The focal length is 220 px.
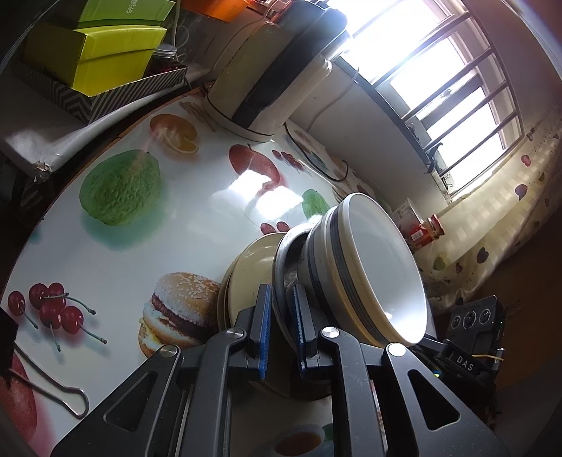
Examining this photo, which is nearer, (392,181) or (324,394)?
(324,394)

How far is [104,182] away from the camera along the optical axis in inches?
5.40

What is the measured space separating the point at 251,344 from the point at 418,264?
31.93 inches

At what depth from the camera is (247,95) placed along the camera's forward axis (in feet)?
0.84

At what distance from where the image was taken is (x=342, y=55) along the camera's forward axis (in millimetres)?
398

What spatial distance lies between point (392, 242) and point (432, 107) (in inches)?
28.68

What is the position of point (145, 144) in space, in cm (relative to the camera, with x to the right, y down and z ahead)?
(-14.3, -9.8, 18.3)

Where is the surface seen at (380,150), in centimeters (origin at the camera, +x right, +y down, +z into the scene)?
(31.1, -26.4, 57.9)

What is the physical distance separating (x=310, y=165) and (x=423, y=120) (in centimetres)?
54.7

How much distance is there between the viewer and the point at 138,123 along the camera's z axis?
0.624ft

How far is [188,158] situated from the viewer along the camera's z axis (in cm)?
21.6

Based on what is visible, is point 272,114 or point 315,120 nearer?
point 272,114

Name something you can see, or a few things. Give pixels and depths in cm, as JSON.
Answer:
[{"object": "metal plate", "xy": [281, 260], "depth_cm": 13.4}]

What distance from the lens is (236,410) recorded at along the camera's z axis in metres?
0.12

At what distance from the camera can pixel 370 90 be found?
0.45 metres

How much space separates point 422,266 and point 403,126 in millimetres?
498

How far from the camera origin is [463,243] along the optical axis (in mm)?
561

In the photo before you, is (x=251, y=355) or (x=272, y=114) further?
(x=272, y=114)
